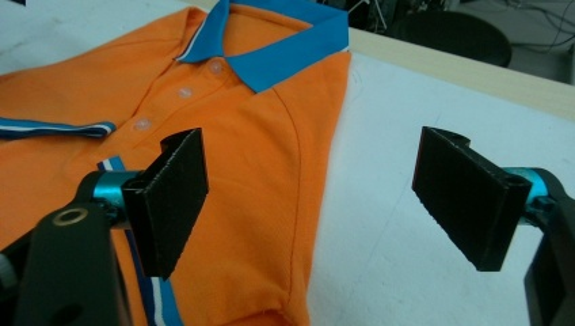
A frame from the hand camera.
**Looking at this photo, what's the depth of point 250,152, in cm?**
Depth: 22.9cm.

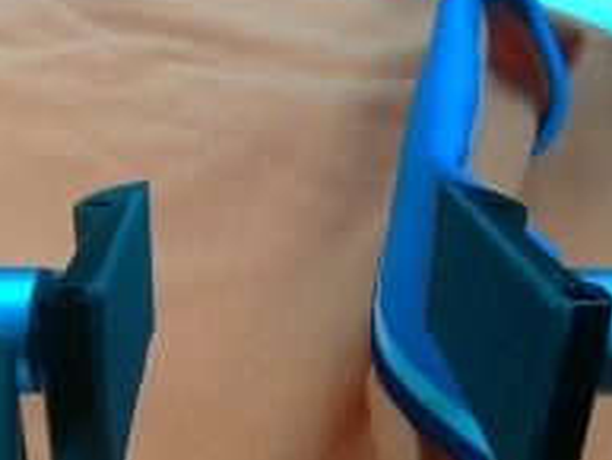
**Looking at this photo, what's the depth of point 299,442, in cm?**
Depth: 16.0cm.

